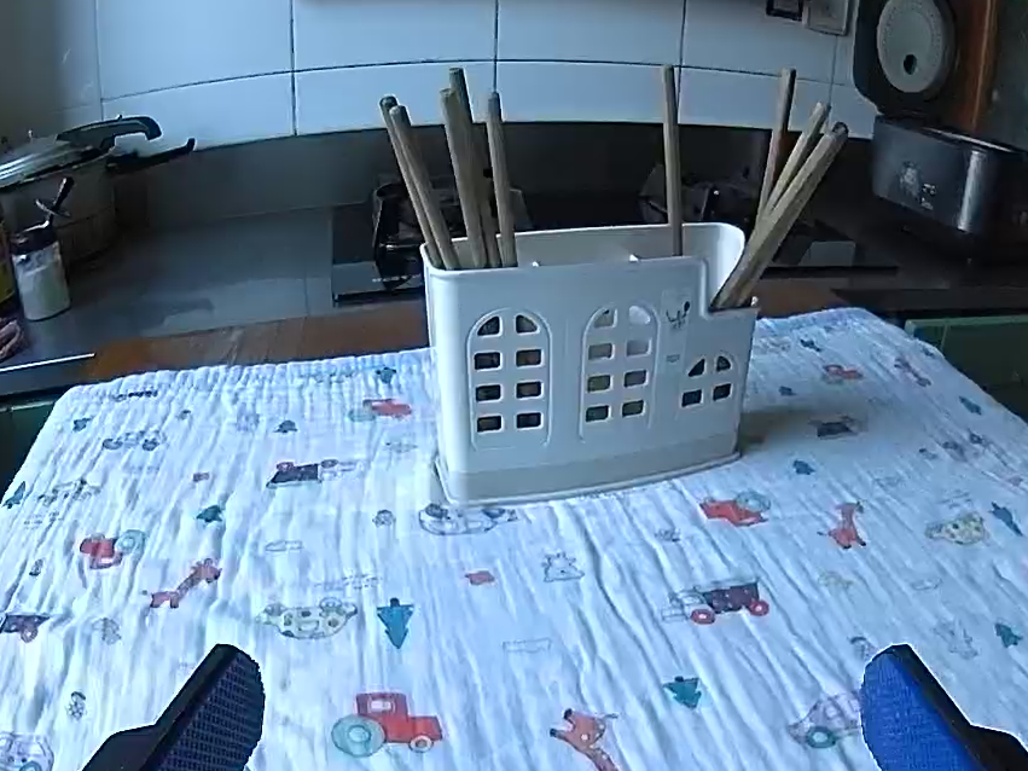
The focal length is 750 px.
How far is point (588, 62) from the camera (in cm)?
113.6
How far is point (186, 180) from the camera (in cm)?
101.9
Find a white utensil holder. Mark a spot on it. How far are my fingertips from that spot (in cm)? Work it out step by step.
Where the fingertips would meet: pixel (562, 636), depth ≈ 13.1 cm
White utensil holder: pixel (585, 367), depth ≈ 40.3 cm
Forward = object depth − fingertip depth = 40.3 − 13.1 = 27.2 cm
Right of the fingertips ≈ 1.2 cm
Down from the fingertips ≈ -7.5 cm
Distance = √(forward² + right² + down²) = √(27.2² + 1.2² + (-7.5)²) = 28.2 cm
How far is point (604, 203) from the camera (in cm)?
113.5
